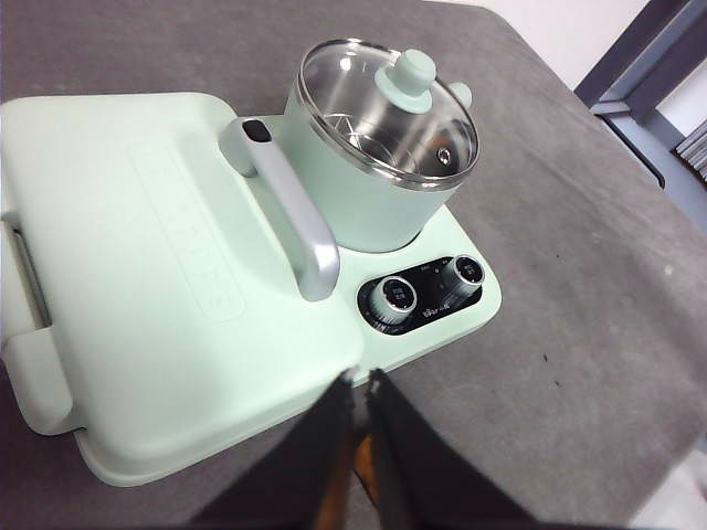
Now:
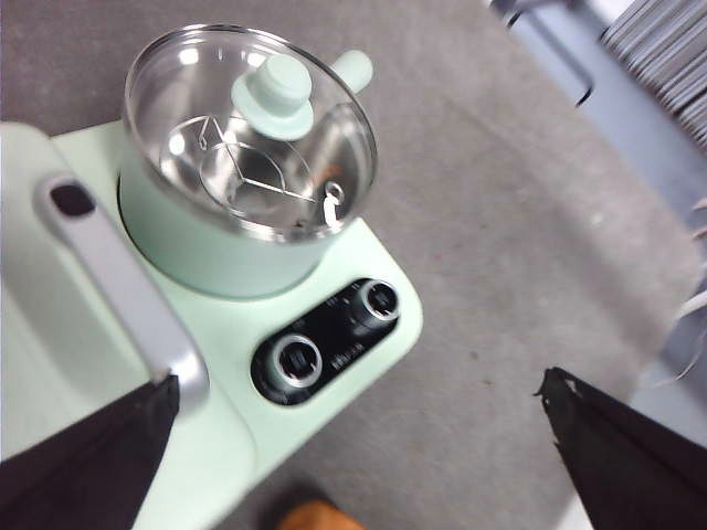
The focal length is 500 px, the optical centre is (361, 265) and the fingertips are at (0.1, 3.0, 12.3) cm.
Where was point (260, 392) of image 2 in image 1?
[363, 316]
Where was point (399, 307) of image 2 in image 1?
[483, 282]
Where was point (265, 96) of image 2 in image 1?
[402, 78]
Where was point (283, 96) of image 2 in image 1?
[416, 76]
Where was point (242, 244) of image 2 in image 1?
[371, 183]
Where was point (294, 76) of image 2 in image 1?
[425, 64]
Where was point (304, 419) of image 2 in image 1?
[399, 345]
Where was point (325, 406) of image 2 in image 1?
[416, 342]
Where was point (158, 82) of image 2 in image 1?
[322, 75]
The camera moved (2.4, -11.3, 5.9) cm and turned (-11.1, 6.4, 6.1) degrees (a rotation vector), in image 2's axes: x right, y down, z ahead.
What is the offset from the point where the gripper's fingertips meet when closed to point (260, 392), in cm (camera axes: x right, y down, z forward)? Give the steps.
Same point in image 1: (363, 316)
Lens distortion: small
Corrected for the turn = (363, 316) rotated by (11.1, -6.4, -6.1) degrees = (307, 221)
Parallax in y = 221 − 392 = -171 px
Pixels from centre = 221 − 265 = -44 px
Depth = (focal length × move down − pixels from centre × move ahead) ÷ parallax = (500 × (-11.3) − (-44) × 5.9) ÷ (-171) = (-5650 − (-259.6)) ÷ (-171) = -5390.4 ÷ (-171) = 31.5 cm
Right of the camera = (x − centre x) × depth ÷ focal length = (260 − 361) × 31.5 ÷ 500 = -6.4 cm
Down from the camera = (y − centre y) × depth ÷ focal length = (392 − 265) × 31.5 ÷ 500 = 8.0 cm
Offset = (right, down, depth) − fingertips = (-6.4, 8.0, 31.5) − (0.1, 3.0, 12.3) = (-6.5, 5.0, 19.2) cm
Between the fingers? no
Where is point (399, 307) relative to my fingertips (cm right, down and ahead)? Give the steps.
Same point in image 1: (483, 282)
Lens distortion: small
Corrected for the turn = (483, 282) rotated by (11.1, -6.4, -6.1) degrees = (422, 175)
Parallax in y = 175 − 307 = -132 px
Pixels from centre = 175 − 265 = -90 px
Depth = (focal length × move down − pixels from centre × move ahead) ÷ parallax = (500 × (-11.3) − (-90) × 5.9) ÷ (-132) = (-5650 − (-531)) ÷ (-132) = -5119 ÷ (-132) = 38.8 cm
Right of the camera = (x − centre x) × depth ÷ focal length = (399 − 361) × 38.8 ÷ 500 = 2.9 cm
Down from the camera = (y − centre y) × depth ÷ focal length = (307 − 265) × 38.8 ÷ 500 = 3.3 cm
Offset = (right, down, depth) − fingertips = (2.9, 3.3, 38.8) − (0.1, 3.0, 12.3) = (2.8, 0.3, 26.5) cm
Between the fingers? no
